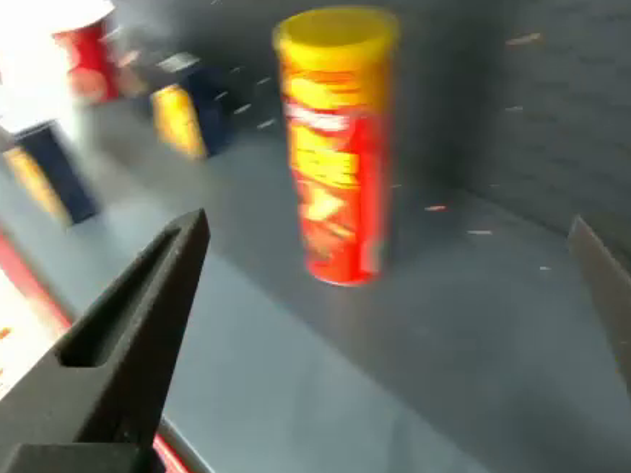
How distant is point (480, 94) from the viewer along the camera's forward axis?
0.406m

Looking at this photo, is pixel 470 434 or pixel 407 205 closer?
pixel 470 434

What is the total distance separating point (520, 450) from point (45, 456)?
0.315 meters

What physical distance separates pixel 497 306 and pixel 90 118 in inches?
22.73

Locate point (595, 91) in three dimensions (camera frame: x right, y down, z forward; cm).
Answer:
(21.1, -10.9, 33.3)

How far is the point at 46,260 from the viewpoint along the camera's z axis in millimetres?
486

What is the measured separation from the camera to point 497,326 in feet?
1.219

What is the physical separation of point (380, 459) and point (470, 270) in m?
0.188

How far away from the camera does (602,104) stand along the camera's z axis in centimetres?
33.4

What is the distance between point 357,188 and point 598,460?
0.812 feet

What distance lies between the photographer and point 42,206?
54.9 cm

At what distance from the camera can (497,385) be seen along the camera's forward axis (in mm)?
335

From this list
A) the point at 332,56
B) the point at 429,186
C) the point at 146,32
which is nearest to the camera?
the point at 332,56

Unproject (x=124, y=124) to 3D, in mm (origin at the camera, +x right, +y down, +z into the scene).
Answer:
(-251, -149, 652)

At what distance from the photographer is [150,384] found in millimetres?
90

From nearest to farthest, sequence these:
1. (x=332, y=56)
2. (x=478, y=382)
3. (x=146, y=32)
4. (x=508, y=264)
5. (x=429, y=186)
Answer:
(x=332, y=56) → (x=478, y=382) → (x=508, y=264) → (x=429, y=186) → (x=146, y=32)

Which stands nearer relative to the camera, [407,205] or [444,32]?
[444,32]

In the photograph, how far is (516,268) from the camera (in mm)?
410

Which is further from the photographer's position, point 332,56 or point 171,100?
point 171,100

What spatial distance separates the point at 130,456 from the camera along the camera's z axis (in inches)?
2.48

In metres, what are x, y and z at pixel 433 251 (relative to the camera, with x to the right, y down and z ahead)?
(0.113, 0.014, 0.436)

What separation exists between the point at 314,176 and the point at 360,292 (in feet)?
0.391

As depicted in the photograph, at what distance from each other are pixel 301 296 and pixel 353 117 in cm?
17.1
